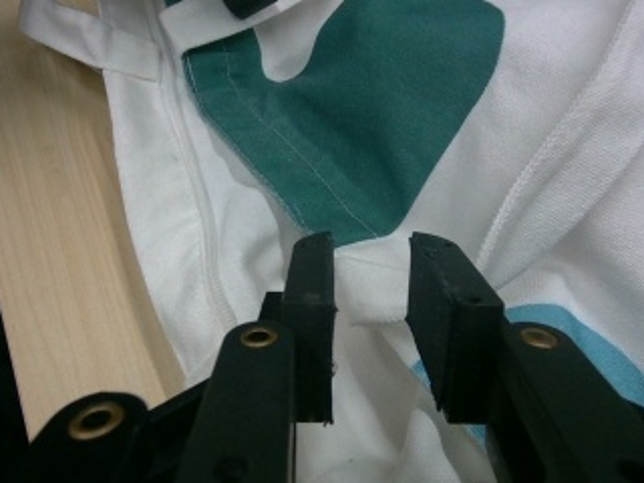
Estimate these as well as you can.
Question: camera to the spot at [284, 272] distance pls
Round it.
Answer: The camera is 7 in from the spot at [284, 272].

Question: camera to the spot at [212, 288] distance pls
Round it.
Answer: The camera is 6 in from the spot at [212, 288].

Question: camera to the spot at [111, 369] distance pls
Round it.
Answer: The camera is 7 in from the spot at [111, 369].

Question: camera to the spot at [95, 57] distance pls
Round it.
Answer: The camera is 9 in from the spot at [95, 57].

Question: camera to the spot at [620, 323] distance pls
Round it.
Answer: The camera is 5 in from the spot at [620, 323].

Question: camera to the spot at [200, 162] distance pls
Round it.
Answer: The camera is 8 in from the spot at [200, 162].

